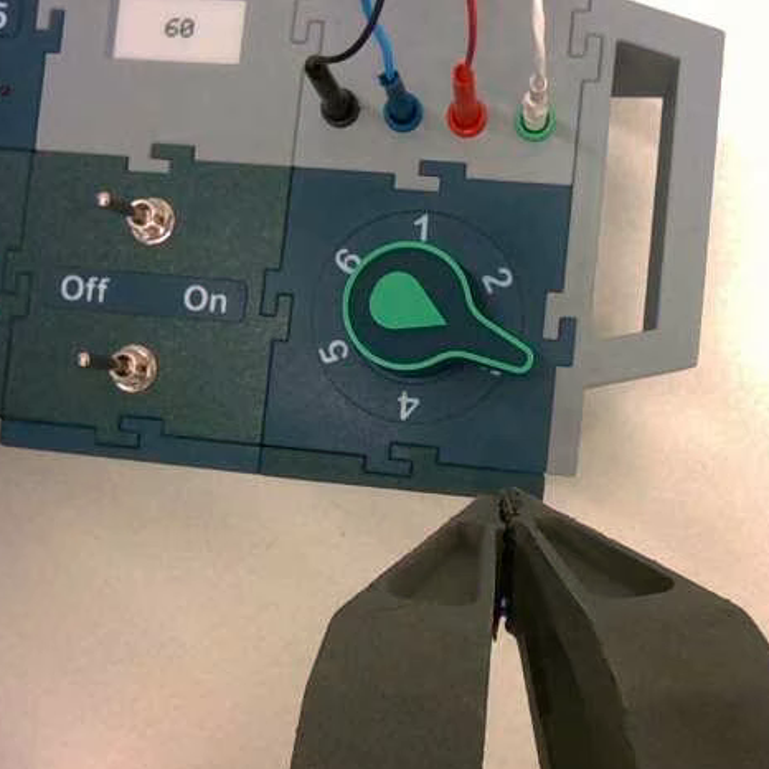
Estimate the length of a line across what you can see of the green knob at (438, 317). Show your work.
Physical size ≈ 3.9 cm
Edges: (438, 367), (440, 248)
Size in pixels = √((440 − 438)² + (367 − 248)²) = 119 px
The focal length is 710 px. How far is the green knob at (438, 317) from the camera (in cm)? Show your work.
Distance = focal length × physical size ÷ size in pixels = 710 × 3.9 ÷ 119 = 23.3 cm
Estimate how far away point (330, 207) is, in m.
0.25
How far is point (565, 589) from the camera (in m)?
0.09
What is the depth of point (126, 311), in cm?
25.5
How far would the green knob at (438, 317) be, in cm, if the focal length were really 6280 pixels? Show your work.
Distance = focal length × physical size ÷ size in pixels = 6280 × 3.9 ÷ 119 = 205.8 cm
